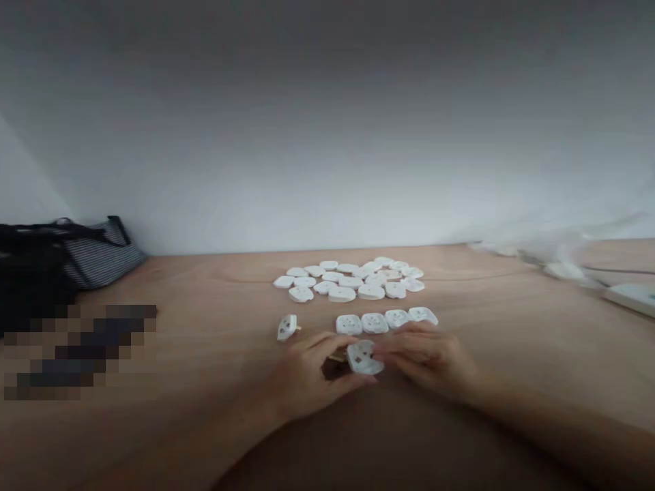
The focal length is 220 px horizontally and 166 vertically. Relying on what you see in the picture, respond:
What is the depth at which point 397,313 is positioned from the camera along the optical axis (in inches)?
14.32

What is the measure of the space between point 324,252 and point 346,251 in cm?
6.2

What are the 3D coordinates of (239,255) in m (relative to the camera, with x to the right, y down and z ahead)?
(-0.253, 0.040, 0.659)

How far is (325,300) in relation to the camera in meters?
0.412

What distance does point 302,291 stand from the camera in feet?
1.429

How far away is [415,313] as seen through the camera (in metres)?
0.360

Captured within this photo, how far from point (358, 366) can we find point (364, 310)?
13.9 cm

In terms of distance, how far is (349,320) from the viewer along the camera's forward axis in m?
0.351

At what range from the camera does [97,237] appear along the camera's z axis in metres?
0.540

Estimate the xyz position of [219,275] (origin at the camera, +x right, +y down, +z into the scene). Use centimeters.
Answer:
(-25.9, 9.6, 54.8)

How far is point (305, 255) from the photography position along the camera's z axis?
0.634 meters

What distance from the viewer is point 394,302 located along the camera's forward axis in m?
0.395

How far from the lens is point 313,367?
0.725 feet

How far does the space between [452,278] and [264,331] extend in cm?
39.7

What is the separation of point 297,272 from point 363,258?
7.04 inches

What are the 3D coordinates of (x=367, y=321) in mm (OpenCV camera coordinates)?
(65, 161, 348)
